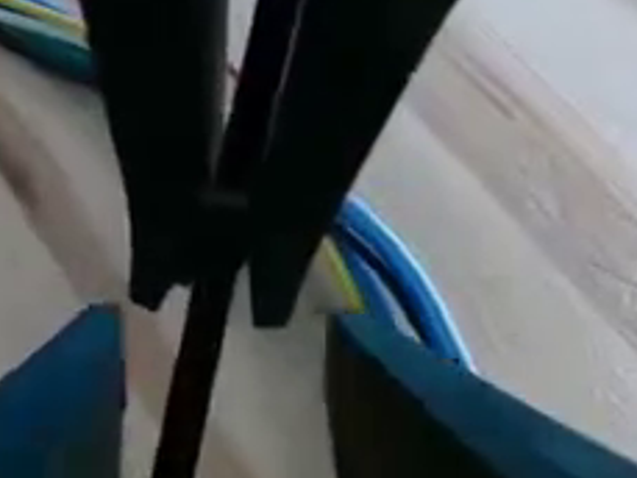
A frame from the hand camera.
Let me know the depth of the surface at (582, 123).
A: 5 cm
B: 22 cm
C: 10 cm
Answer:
B
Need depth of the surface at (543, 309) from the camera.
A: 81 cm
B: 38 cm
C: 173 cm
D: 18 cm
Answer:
D
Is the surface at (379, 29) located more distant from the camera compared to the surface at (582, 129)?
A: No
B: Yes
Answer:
A
